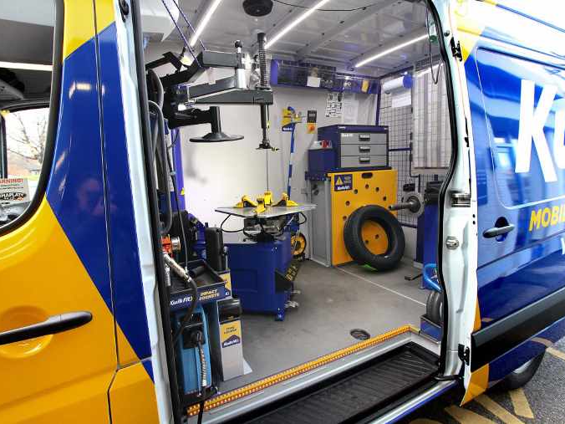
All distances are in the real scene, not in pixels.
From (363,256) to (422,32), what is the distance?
2587mm

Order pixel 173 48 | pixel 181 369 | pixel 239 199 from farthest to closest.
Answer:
pixel 239 199 > pixel 173 48 > pixel 181 369

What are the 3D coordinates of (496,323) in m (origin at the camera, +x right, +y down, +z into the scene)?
(0.96, 0.50, 1.47)

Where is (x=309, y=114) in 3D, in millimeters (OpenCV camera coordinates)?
(392, -1429, 4680)

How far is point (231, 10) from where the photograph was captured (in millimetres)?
2860

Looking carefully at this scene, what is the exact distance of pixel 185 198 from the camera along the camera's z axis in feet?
12.6

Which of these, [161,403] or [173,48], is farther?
[173,48]

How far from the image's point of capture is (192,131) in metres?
3.89

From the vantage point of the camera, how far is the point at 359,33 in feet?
11.6

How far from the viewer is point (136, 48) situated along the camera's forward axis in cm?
83

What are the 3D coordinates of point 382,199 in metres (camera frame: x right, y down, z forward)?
(1.40, -0.18, 4.53)

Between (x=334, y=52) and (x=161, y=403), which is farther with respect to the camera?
(x=334, y=52)

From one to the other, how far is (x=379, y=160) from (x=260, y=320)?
9.29 ft

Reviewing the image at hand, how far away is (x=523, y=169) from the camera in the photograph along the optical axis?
148 centimetres

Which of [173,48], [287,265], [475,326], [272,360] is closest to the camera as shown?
[475,326]

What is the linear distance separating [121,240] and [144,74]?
0.44 m

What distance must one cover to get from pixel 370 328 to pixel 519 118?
74.7 inches

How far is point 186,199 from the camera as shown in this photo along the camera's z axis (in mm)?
3940

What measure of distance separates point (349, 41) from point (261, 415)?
3.82 m

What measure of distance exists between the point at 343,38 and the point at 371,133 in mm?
1268

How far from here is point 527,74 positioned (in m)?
1.56

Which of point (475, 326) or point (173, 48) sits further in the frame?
point (173, 48)

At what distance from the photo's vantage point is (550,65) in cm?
168
